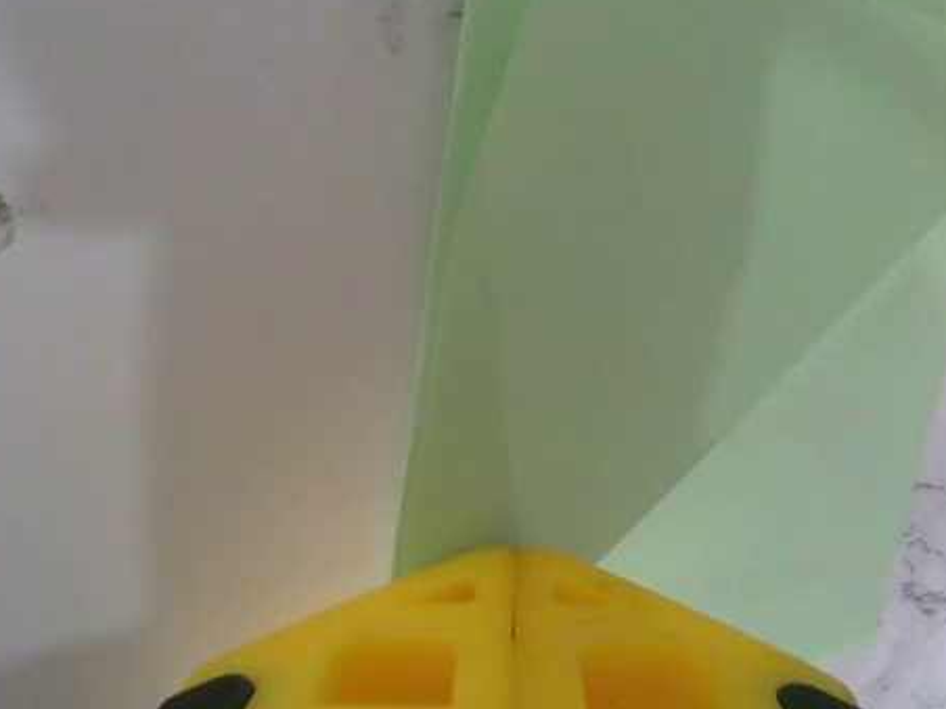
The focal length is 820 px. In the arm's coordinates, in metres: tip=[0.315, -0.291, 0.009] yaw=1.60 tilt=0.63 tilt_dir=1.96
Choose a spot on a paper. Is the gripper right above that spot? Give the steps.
Paper: at (721, 143)
Where the gripper would land: (514, 594)
Gap right in the picture ≈ 0.027 m
Gap up in the picture ≈ 0.050 m
Picture right, in the arm's axes = (cos(yaw), sin(yaw)) = (cos(1.60), sin(1.60)) = (-0.029, 1.000)
Picture up, in the arm's axes = (-sin(yaw), cos(yaw)) = (-1.000, -0.029)
Move = gap right × picture right + gap up × picture up = 0.027 × (-0.029, 1.000) + 0.050 × (-1.000, -0.029) = (-0.051, 0.026) m
Goal = tip + move = (0.315, -0.291) + (-0.051, 0.026) = (0.264, -0.265) m
Distance to move = √((-0.051)² + 0.026²) = 0.057 m
Lined up (within 0.02 m)? 0.057 ≥ 0.02, so no
